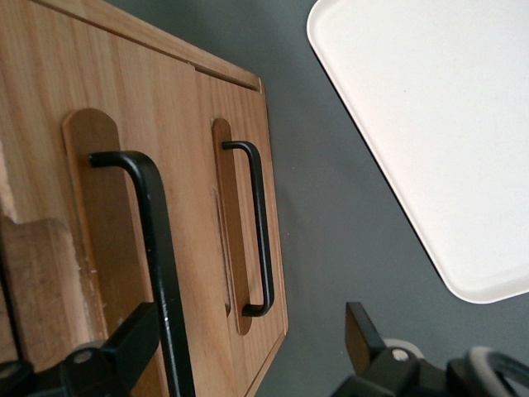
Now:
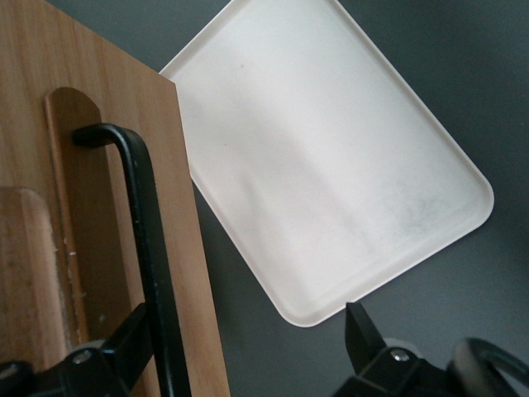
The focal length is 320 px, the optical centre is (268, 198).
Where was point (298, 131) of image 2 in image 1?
[512, 79]
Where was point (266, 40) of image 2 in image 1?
out of view
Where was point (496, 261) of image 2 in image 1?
out of view
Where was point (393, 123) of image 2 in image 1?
out of view
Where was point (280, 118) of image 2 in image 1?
[489, 62]
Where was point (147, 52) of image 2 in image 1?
out of view
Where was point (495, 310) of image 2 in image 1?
out of view
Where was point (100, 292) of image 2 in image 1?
moved
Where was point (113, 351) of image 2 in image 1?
on the gripper
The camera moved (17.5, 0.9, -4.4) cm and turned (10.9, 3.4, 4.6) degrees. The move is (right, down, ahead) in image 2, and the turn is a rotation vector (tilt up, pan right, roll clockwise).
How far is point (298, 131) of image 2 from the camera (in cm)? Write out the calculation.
Match in image 1: (512, 79)
Lens distortion: small
With the camera's turn undone = (512, 79) rotated by (-10.9, -3.4, -4.6) degrees = (465, 131)
Shift in x = 465 - 298 = 167 px
Pixels from centre = 465 - 268 = 197 px
Depth = (focal length × move right - pixels from centre × move ahead) / shift = (320 × 17.5 - 197 × (-4.4)) / 167 = (5600 - (-866.8)) / 167 = 6466.8 / 167 = 38.7 cm
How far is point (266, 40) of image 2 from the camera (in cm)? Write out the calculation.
Match in image 1: out of view, so can't triangulate
Depth ≈ 39.0 cm
